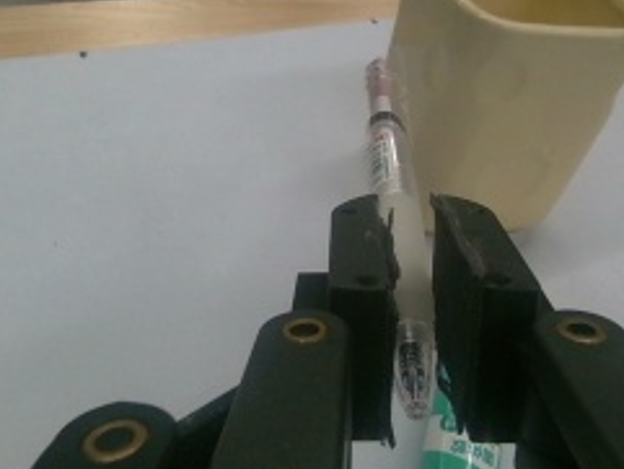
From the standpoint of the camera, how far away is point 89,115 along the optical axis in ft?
0.973

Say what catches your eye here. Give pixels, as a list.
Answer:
- clear pen (389, 169)

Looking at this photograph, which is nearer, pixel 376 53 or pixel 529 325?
pixel 529 325

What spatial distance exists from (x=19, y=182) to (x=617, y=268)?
28.3cm

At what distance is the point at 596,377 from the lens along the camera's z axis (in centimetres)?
6.2

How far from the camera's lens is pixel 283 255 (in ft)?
0.813

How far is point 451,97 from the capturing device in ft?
0.680

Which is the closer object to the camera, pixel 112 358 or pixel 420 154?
pixel 112 358

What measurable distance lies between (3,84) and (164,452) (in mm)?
305

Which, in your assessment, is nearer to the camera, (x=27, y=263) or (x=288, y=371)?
(x=288, y=371)

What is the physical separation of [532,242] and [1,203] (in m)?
0.243

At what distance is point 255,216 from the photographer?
26.2 centimetres

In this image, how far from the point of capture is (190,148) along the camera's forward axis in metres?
0.289

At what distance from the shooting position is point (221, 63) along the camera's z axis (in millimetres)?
345

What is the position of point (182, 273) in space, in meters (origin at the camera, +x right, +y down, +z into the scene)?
(-0.053, 0.016, 0.235)

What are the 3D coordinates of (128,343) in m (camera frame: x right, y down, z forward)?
(-0.067, 0.040, 0.210)

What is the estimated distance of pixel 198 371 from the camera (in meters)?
0.206

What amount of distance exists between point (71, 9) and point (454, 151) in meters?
0.318
